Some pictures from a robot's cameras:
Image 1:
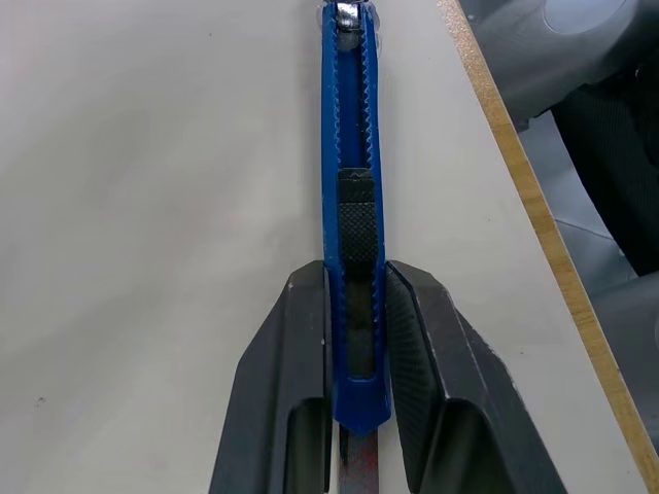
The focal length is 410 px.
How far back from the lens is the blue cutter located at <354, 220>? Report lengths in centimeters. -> Roughly 9.5 centimetres
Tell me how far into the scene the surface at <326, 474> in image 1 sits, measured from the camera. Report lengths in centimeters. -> Roughly 6.8 centimetres
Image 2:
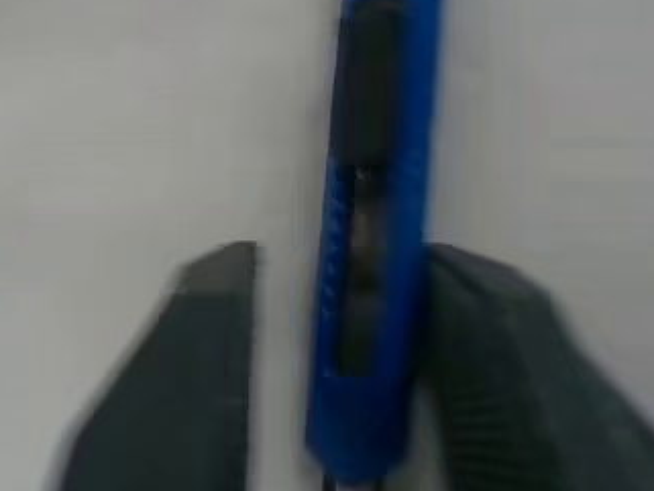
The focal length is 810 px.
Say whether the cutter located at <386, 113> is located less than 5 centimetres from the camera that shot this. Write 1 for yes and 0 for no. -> 0
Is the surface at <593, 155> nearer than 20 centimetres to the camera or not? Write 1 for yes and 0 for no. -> 1
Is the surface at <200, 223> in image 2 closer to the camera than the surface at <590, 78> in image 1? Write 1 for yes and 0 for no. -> 1
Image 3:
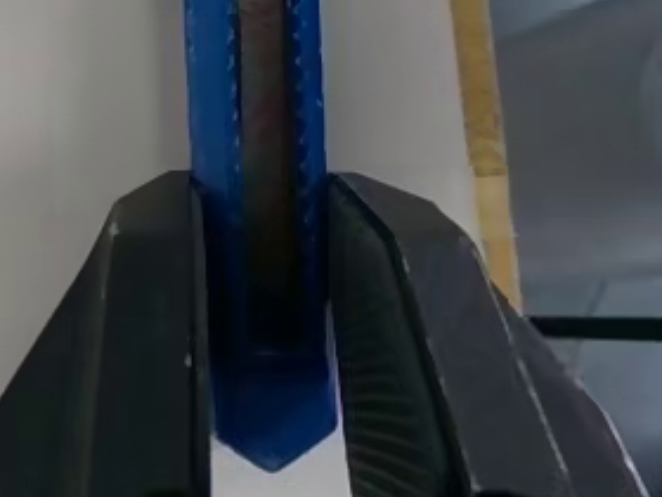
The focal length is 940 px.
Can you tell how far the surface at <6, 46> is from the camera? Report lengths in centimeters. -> Roughly 9.5 centimetres
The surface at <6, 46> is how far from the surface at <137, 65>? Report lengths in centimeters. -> Roughly 1.4 centimetres
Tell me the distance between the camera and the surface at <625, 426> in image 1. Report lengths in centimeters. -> Roughly 9.1 centimetres
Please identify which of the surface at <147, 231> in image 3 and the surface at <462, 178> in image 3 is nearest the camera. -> The surface at <147, 231> in image 3
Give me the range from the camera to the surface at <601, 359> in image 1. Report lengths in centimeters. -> Roughly 9.5 centimetres
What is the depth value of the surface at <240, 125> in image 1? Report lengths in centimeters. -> Roughly 11.1 centimetres
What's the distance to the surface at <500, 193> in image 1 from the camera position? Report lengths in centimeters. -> Roughly 10.6 centimetres
